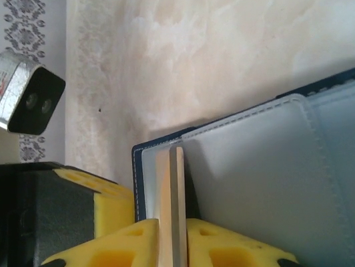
Query: Where along the depth axis is the spot at <83, 76>, counting from the camera (centimetres)? Answer in JSON.
Result: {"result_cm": 35.0}
Query: What's the as-the-crow-flies distance from the spot at <293, 119> to the credit card seen at <176, 183> (centimetres)? Answer in JSON.
Result: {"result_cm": 4.4}
Query: How far from the camera would you say the credit card seen at <176, 183> is (centimetres)? Answer in JSON.
Result: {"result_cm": 9.3}
Query: In this image, which is closer: the spot at <311, 183> or the spot at <63, 128>? Answer in JSON.
Result: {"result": "spot at <311, 183>"}
Query: Depth estimate for the spot at <224, 155>, please. Measure in centimetres. Answer in JSON.
Result: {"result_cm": 9.1}
Query: Depth of the spot at <296, 15> from the viewer (centimetres)? Answer in JSON.
Result: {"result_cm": 7.5}
